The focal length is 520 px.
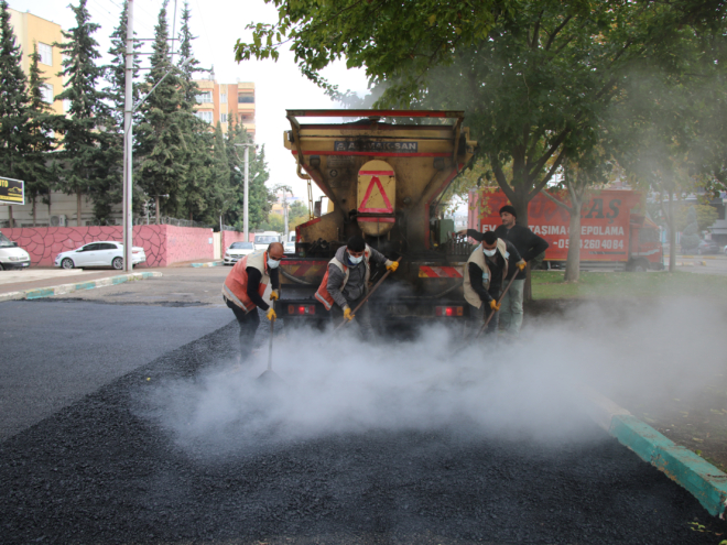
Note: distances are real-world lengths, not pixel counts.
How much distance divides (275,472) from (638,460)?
87.3 inches

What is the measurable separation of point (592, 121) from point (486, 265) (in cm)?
348

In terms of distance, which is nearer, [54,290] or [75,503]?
[75,503]

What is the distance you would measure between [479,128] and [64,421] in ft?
21.2

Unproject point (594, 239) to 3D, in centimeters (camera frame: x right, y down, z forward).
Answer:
(927, -133, 2111)

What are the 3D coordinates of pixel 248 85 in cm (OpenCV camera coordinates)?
(-1425, -2318, 6392)

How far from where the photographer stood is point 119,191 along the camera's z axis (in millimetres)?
26865

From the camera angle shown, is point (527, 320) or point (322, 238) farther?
point (527, 320)

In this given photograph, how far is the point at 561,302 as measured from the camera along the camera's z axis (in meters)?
10.6

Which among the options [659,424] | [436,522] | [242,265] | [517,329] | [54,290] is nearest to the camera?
[436,522]

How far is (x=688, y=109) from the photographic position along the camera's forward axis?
751cm

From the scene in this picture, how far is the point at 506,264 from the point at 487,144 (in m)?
2.69

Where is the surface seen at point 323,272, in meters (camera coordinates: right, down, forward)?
(-0.47, 0.00, 5.99)

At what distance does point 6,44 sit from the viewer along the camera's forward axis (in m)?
26.2

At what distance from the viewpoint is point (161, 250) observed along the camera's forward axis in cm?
2624

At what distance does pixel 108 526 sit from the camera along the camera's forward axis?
242 cm

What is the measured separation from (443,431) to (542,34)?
9075 millimetres

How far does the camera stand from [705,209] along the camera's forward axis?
42852 millimetres

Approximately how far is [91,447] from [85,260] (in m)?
21.2

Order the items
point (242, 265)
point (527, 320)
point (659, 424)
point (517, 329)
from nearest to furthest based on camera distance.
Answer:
point (659, 424)
point (242, 265)
point (517, 329)
point (527, 320)

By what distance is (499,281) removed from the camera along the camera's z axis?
5.80m

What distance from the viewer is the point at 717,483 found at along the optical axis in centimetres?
272
